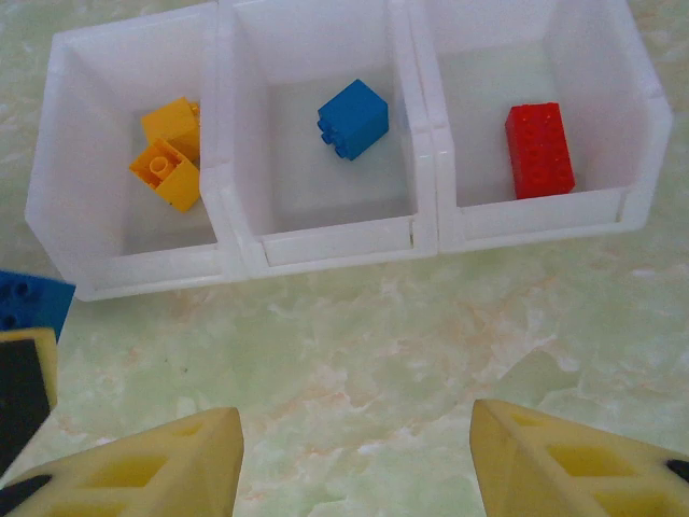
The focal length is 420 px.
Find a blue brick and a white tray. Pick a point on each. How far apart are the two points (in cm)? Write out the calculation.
Blue brick: pixel (353, 117), depth ~ 28.8 cm
White tray: pixel (425, 243), depth ~ 25.3 cm
Gap in the image plane ~ 9.8 cm
Depth gap = 28.8 - 25.3 = 3.5 cm
Distance = sqrt(gap in the image plane**2 + depth gap**2) = sqrt(9.8**2 + 3.5**2) = 10.4 cm
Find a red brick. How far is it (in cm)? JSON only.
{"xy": [539, 150], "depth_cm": 27.2}
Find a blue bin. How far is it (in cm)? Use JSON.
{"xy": [312, 189], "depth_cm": 31.1}
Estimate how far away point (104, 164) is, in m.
0.310
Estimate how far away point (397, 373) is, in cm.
26.8
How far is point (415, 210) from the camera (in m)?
0.255
